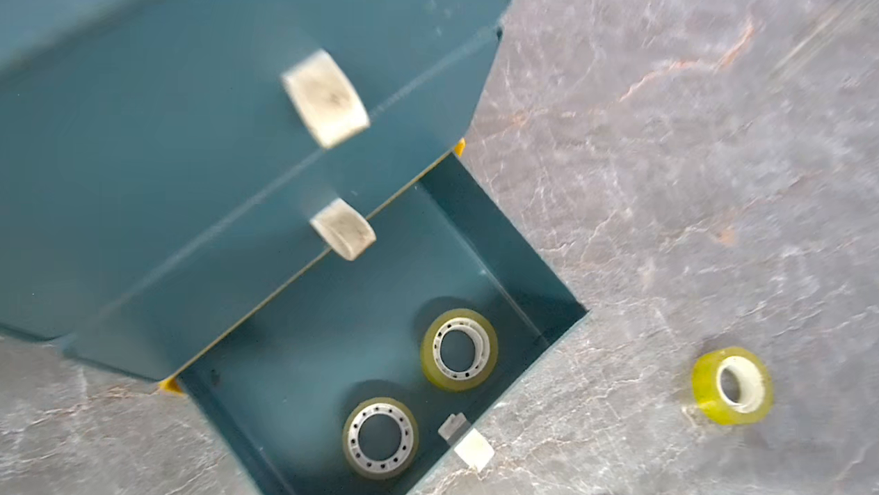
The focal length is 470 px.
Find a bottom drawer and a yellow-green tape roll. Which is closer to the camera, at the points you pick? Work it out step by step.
Bottom drawer: pixel (323, 351), depth ~ 28.8 cm
Yellow-green tape roll: pixel (731, 381), depth ~ 32.8 cm
Depths: 28.8 < 32.8
Answer: bottom drawer
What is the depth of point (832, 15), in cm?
45.6
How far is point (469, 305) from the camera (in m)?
0.31
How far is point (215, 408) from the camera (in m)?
0.24
